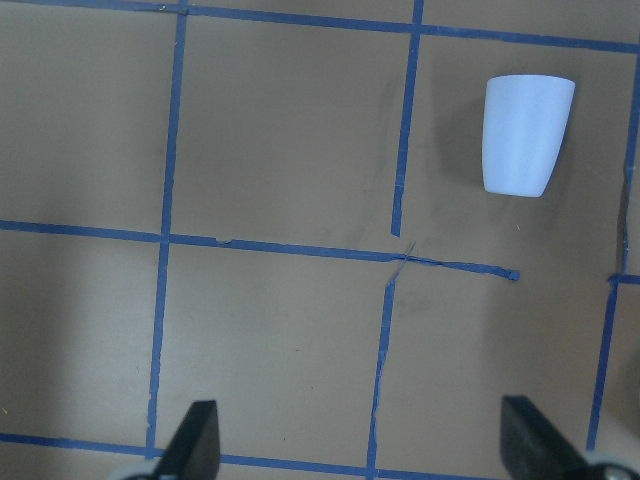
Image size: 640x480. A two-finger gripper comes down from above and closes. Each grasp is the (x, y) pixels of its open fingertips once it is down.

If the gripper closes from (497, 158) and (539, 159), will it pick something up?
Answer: No

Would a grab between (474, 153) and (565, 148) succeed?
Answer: Yes

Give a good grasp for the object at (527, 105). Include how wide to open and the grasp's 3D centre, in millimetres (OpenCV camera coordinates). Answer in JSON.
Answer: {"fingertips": [[473, 135], [565, 147]], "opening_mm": 90, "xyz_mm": [191, -97, 448]}

